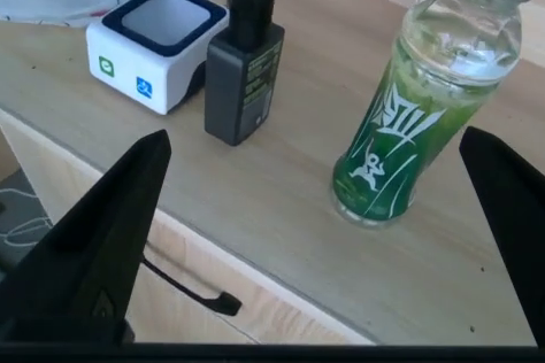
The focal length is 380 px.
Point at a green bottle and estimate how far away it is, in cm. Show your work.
Location: (459, 40)
Edge pixels: (392, 55), (487, 100)
Span in the image = √((487 - 392)² + (100 - 55)²) = 105 px
Real span ≈ 5.8 cm
Distance from the camera = focal length · real span / span in the image = 380 · 5.8 / 105 = 21.0 cm
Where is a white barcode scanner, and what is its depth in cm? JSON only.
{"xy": [150, 37], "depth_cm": 34.9}
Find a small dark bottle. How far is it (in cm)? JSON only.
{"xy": [244, 48], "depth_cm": 28.6}
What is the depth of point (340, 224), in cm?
32.4
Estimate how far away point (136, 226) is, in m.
0.10
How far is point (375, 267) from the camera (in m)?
0.30
